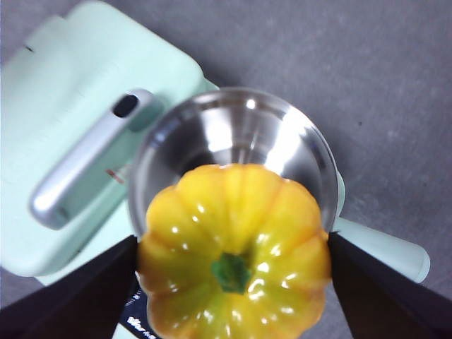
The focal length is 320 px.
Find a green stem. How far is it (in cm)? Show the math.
Location: (229, 270)
Endpoints: (221, 255), (244, 292)
Size in the image = √((244 − 221)² + (292 − 255)²) = 44 px
Actual size ≈ 1.3 cm
Depth = focal length × actual size ÷ size in the image = 320 × 1.3 ÷ 44 = 9.5 cm
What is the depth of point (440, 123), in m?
0.397
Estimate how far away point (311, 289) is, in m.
0.102
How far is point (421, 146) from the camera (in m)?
0.390
